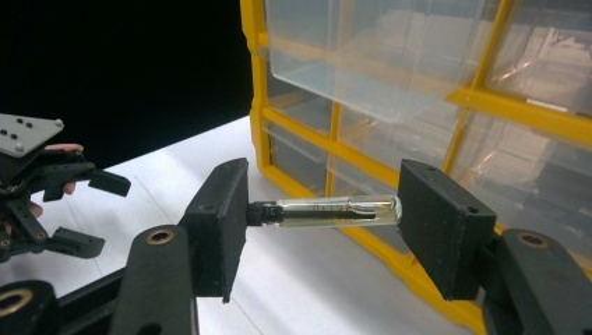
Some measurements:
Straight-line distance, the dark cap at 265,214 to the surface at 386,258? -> approx. 11.0 in
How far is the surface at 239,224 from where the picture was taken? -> approx. 3.2 in
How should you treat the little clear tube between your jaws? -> Hold it gently but steadily, since it may be glass and could crack if squeezed too hard.
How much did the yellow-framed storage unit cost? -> I can't tell what it cost just from looking at it.
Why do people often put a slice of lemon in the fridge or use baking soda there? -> They do it to help reduce unpleasant smells inside the fridge.
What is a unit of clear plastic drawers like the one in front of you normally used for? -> It's normally used for sorting and storing small items such as screws, craft supplies or spare parts.
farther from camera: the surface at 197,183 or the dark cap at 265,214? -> the surface at 197,183
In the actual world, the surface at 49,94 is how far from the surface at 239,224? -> approx. 52.4 in
